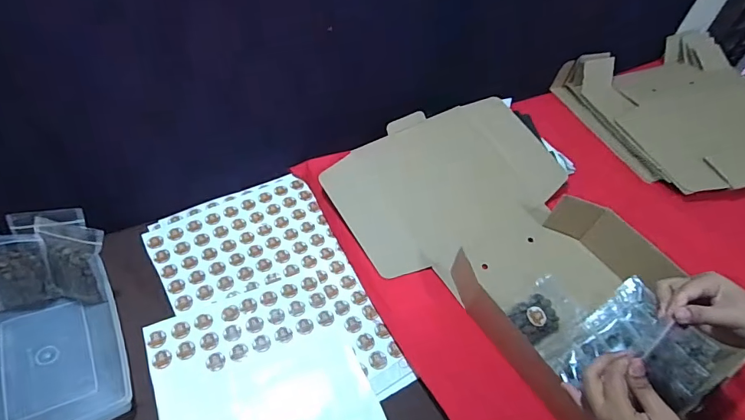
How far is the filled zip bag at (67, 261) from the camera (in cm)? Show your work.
Edge pixels: (71, 223), (71, 300)
Actual size ≈ 12.5 cm
Apparent size = 300 - 223 = 77 px
Focal length ≈ 430 px
Depth = focal length × actual size / apparent size = 430 × 12.5 / 77 = 69.8 cm
